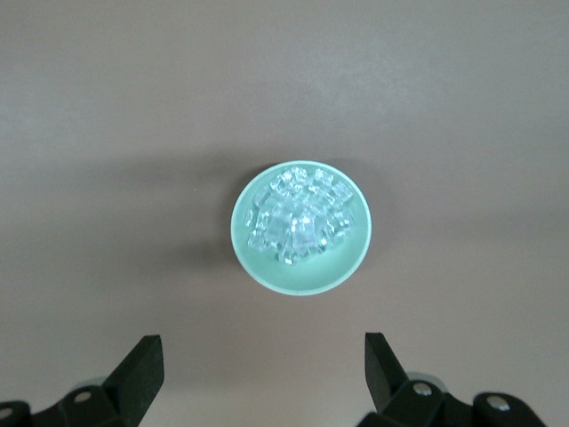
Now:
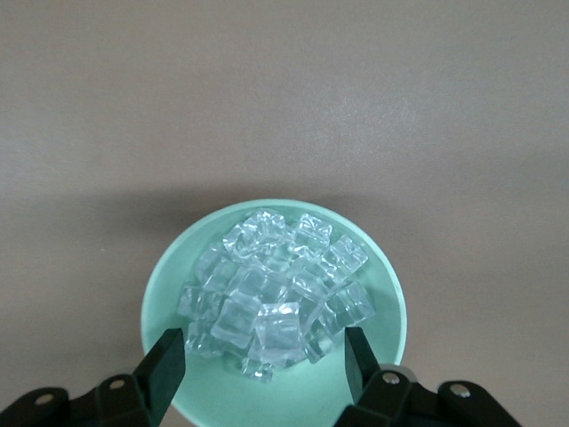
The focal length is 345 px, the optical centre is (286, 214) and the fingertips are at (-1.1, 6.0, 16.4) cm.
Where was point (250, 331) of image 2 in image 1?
[285, 234]
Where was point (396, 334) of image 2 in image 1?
[365, 239]
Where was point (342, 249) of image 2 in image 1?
[338, 189]
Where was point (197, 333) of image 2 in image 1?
[255, 236]
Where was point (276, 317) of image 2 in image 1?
[301, 225]
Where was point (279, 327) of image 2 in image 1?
[303, 231]
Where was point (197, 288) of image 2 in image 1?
[255, 211]
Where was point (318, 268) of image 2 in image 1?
[324, 199]
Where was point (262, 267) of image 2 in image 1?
[293, 199]
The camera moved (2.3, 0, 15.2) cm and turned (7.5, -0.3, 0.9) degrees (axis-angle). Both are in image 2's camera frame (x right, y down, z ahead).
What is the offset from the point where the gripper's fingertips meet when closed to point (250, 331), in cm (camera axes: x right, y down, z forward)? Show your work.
Same point in image 1: (285, 234)
Lens distortion: small
Without the rotation = (285, 234) rotated by (-7.5, 0.3, -0.9) degrees = (287, 280)
Shift in y = 280 - 331 = -51 px
Pixels from centre = 280 - 214 = 66 px
Depth = (focal length · move down - pixels from centre · move ahead) / shift = (345 · 0 - 66 · 15.2) / (-51) = (0 - 1003.2) / (-51) = -1003.2 / (-51) = 19.7 cm
Right of the camera = (x - centre x) · depth / focal length = (250 - 286) · 19.7 / 345 = -2.1 cm
Down from the camera = (y - centre y) · depth / focal length = (331 - 214) · 19.7 / 345 = 6.7 cm
From the fingertips = (right, down, depth) - fingertips = (-2.1, 6.7, 19.7) - (-1.1, 6.0, 16.4) = (-1.0, 0.7, 3.3) cm
Between the fingers? no
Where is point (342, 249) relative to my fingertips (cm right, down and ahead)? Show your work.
Same point in image 1: (338, 189)
Lens distortion: small
Without the rotation = (338, 189) rotated by (-7.5, 0.3, -0.9) degrees = (340, 233)
Shift in y = 233 - 249 = -16 px
Pixels from centre = 233 - 214 = 19 px
Depth = (focal length · move down - pixels from centre · move ahead) / shift = (345 · 0 - 19 · 15.2) / (-16) = (0 - 288.8) / (-16) = -288.8 / (-16) = 18.1 cm
Right of the camera = (x - centre x) · depth / focal length = (342 - 286) · 18.1 / 345 = 2.9 cm
Down from the camera = (y - centre y) · depth / focal length = (249 - 214) · 18.1 / 345 = 1.8 cm
From the fingertips = (right, down, depth) - fingertips = (2.9, 1.8, 18.1) - (-1.1, 6.0, 16.4) = (4.0, -4.2, 1.7) cm
Between the fingers? no
